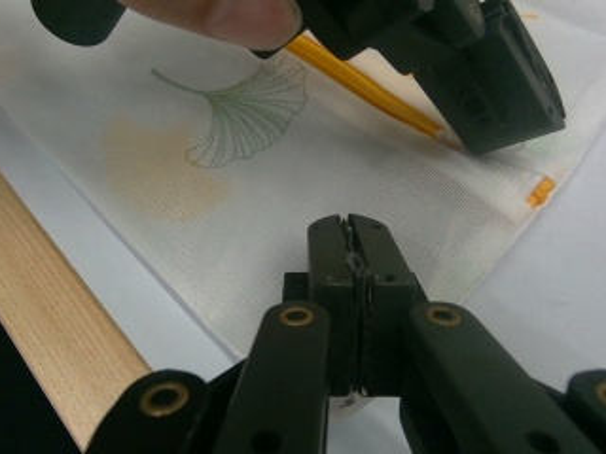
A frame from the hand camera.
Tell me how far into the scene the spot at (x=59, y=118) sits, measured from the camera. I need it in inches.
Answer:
6.1
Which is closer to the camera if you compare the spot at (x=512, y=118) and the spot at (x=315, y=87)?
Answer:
spot at (x=512, y=118)
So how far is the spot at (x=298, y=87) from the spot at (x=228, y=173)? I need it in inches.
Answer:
1.6
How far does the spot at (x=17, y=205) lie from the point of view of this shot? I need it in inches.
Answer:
5.9
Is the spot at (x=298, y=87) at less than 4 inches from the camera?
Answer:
Nope
